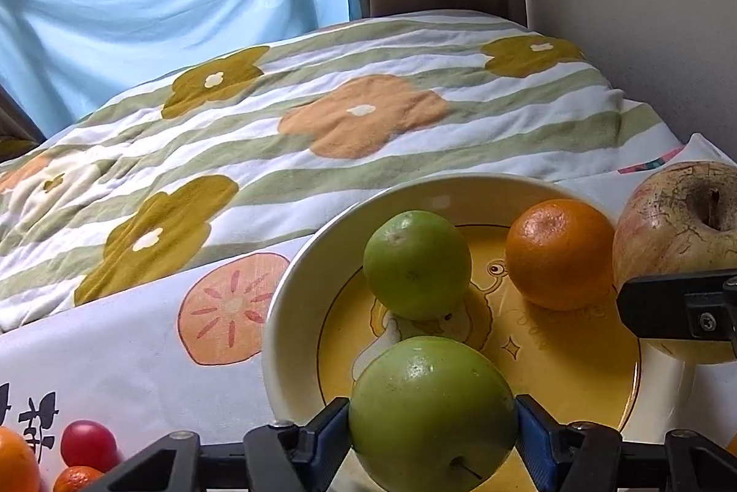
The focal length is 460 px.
Suppose a light puff of air blows the green apple at <433, 410> slightly toward the camera's right. Do the green apple at <433, 410> and the large russet apple at <694, 216> end up further apart or closer together?
Answer: closer together
Suppose wrapping paper unrolled sideways across the frame reached the green apple at <433, 410> first and the large russet apple at <694, 216> second. Which edge, right or left, did it start at?
Answer: left
